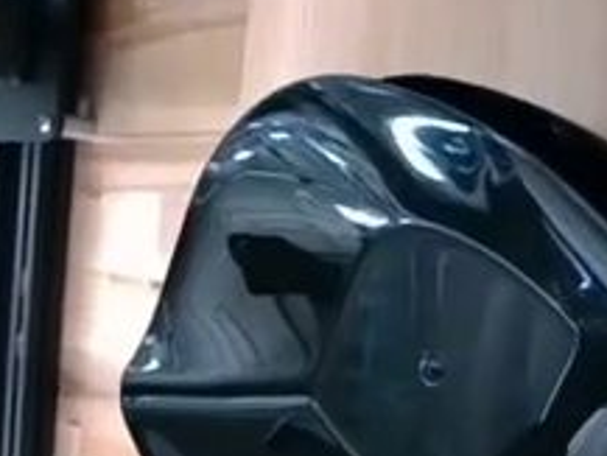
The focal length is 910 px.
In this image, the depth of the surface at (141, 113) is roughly 53.2 centimetres.
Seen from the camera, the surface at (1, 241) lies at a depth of 60.4 centimetres.
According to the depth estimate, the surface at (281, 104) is 14.6 centimetres from the camera.
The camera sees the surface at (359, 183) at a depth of 13.6 centimetres.
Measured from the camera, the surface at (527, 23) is 15.5 centimetres away.
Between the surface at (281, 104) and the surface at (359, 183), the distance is 1.9 centimetres.
